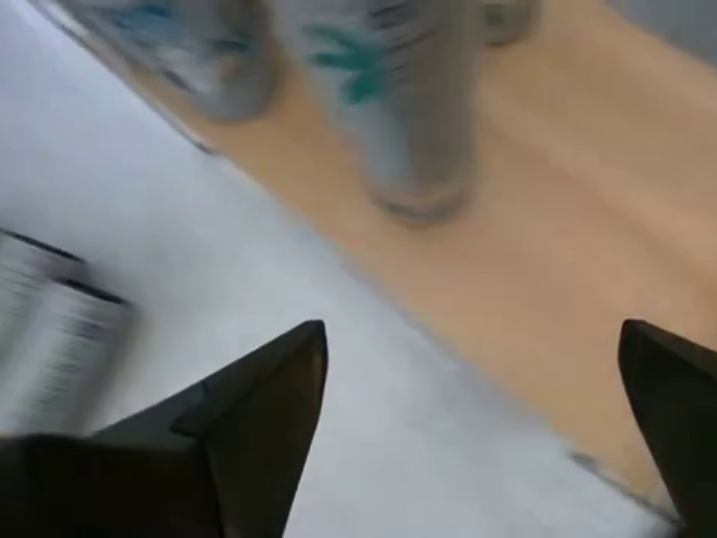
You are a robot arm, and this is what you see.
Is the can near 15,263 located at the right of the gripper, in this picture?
No.
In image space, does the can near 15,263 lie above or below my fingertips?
Above.
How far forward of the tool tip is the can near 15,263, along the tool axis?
0.236 m.
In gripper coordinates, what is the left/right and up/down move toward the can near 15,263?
Left 0.320 m; down 0.066 m.
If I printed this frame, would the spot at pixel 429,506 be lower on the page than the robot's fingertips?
Yes.
